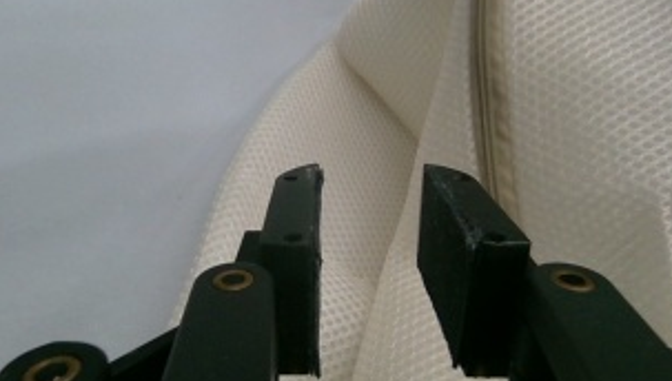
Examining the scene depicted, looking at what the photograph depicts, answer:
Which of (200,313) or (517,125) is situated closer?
(200,313)

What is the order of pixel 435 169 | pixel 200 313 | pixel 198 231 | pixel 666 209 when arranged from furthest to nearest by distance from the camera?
pixel 198 231
pixel 666 209
pixel 435 169
pixel 200 313

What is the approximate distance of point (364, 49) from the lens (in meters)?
0.256

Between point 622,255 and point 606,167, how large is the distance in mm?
29

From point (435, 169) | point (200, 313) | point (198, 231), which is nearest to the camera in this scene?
point (200, 313)

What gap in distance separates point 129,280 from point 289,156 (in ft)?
0.314

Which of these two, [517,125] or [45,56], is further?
[45,56]

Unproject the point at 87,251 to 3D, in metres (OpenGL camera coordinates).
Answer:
(-0.102, -0.025, -0.193)

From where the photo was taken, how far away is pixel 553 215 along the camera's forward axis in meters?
0.163

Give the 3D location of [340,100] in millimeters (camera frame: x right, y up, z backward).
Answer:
(2, 51, -273)

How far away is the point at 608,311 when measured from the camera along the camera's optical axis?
68 millimetres

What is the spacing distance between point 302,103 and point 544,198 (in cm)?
14.1

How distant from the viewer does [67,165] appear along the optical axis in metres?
0.203

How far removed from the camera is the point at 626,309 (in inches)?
2.69

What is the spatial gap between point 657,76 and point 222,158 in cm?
17.7

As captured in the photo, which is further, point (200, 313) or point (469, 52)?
point (469, 52)

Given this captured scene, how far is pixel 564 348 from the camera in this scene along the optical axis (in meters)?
0.063

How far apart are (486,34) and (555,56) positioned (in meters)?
0.024

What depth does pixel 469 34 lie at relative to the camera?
0.564ft

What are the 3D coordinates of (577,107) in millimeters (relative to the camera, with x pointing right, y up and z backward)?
(78, 27, -157)

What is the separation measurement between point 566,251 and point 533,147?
0.037 m

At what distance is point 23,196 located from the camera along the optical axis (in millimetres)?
191

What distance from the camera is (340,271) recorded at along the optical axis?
0.228 m
